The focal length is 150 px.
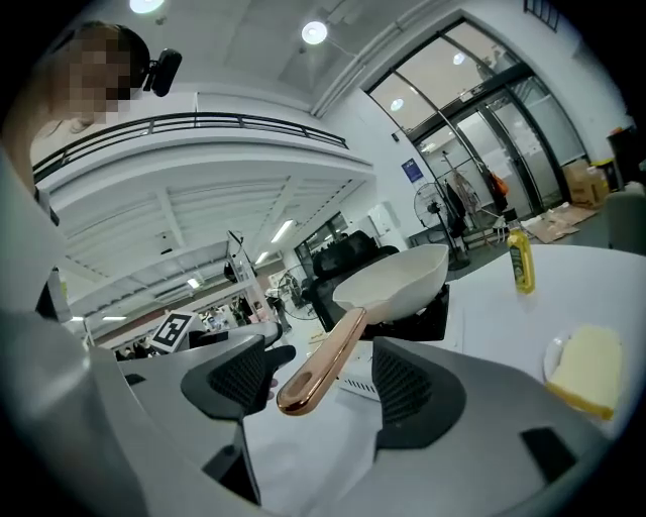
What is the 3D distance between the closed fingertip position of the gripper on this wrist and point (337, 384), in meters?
0.299

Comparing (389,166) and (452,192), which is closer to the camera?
(452,192)

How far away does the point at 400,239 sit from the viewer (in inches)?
117.70

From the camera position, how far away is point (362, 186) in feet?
11.423

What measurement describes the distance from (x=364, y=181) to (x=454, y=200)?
2046mm

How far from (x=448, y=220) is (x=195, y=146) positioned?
155.46 inches

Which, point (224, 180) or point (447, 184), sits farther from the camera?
point (447, 184)

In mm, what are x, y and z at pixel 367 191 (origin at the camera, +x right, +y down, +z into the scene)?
(1195, -1723, 3434)

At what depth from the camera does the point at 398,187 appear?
288.5 cm

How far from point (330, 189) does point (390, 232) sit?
181.5cm

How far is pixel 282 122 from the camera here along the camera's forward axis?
7.234 feet

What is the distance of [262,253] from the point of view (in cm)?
437.5

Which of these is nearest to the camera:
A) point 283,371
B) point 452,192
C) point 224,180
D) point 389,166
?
point 283,371

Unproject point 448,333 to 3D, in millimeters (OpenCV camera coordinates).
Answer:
(224, 124, 202)

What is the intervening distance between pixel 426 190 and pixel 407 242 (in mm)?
1146

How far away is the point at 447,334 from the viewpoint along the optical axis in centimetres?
20.2

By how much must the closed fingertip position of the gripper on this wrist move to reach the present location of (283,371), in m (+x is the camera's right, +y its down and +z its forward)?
(-0.122, 0.342, 0.370)

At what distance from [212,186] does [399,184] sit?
344.1cm

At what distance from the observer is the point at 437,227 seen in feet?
8.207

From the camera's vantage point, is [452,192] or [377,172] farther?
[377,172]

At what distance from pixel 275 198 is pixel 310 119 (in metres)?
2.506

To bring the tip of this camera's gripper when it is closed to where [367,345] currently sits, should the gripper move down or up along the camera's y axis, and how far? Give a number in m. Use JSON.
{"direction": "down", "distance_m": 0.128}

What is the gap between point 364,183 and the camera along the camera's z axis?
341.5cm

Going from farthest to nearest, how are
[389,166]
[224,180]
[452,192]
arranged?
[389,166]
[452,192]
[224,180]

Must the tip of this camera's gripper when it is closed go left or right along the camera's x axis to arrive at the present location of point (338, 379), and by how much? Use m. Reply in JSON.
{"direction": "right", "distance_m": 0.050}

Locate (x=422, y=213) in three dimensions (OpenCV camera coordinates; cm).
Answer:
(203.1, -95.0, 259.0)

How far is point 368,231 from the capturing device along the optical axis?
3360mm
